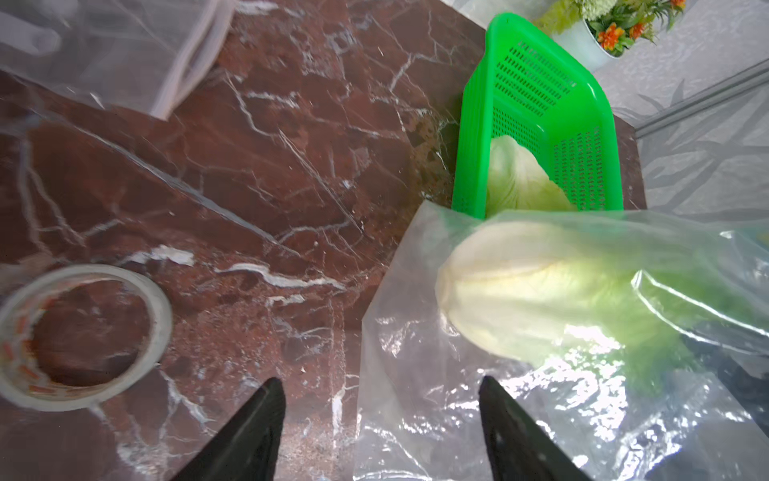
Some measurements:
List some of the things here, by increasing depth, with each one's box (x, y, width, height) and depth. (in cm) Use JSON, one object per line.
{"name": "green napa cabbage", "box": [436, 221, 315, 173], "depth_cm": 16.8}
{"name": "green napa cabbage", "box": [486, 135, 90, 82], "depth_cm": 31.3}
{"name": "white flower pot", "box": [552, 20, 66, 52], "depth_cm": 42.5}
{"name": "green plastic basket", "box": [452, 13, 171, 206], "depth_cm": 45.1}

